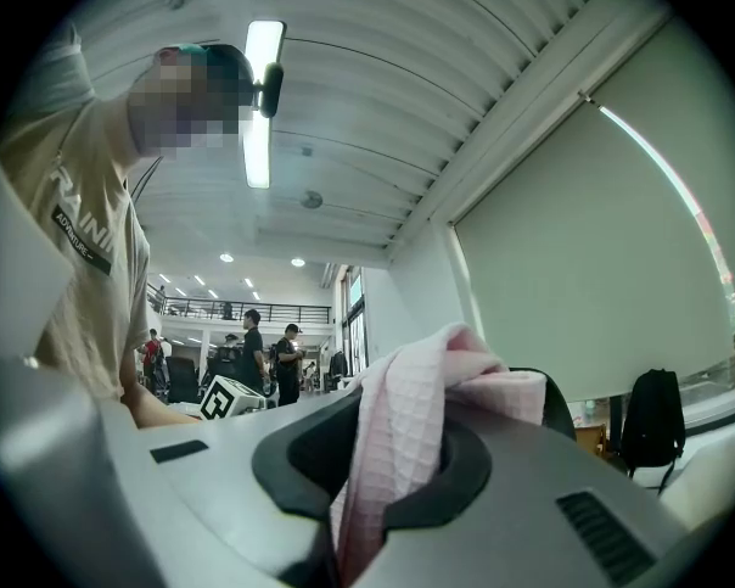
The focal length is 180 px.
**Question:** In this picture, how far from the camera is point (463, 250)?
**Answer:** 1.726 m.

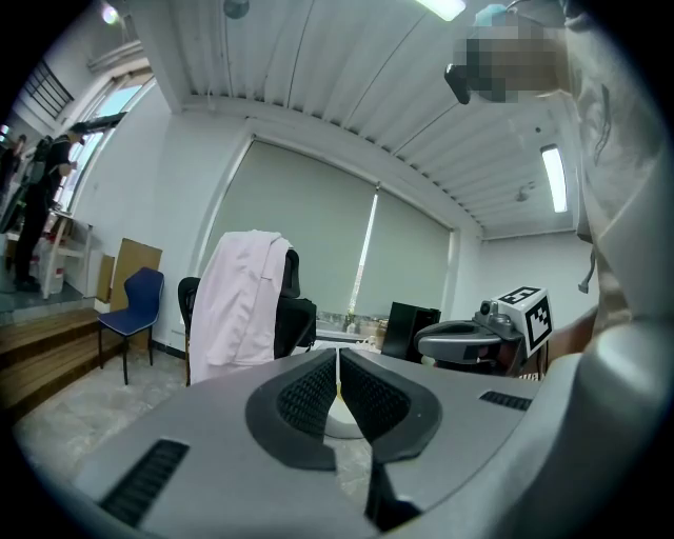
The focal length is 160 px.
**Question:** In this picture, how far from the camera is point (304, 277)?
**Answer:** 1.754 m.

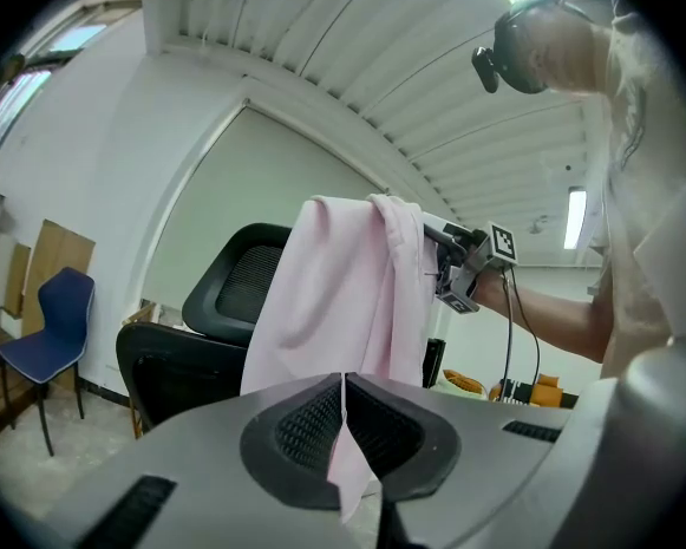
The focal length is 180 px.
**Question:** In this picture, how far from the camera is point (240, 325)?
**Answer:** 0.214 m.

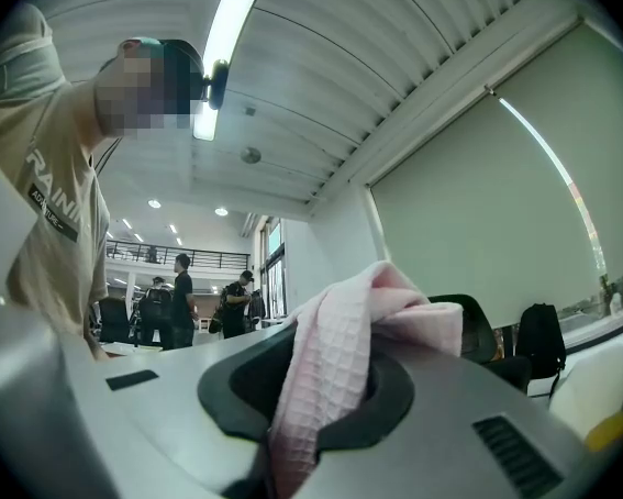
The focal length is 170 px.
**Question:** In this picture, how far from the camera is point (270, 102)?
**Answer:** 1.203 m.

